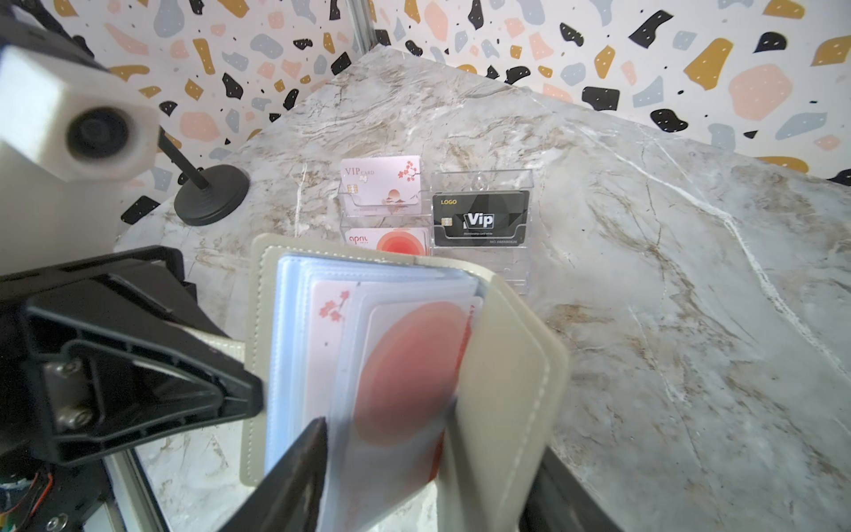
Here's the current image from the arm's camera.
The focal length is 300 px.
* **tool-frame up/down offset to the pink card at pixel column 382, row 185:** up by 16 mm
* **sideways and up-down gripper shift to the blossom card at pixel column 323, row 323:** left by 33 mm, up by 27 mm
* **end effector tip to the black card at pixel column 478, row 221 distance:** 236 mm
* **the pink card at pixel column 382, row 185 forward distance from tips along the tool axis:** 256 mm
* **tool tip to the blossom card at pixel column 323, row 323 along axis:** 18 mm
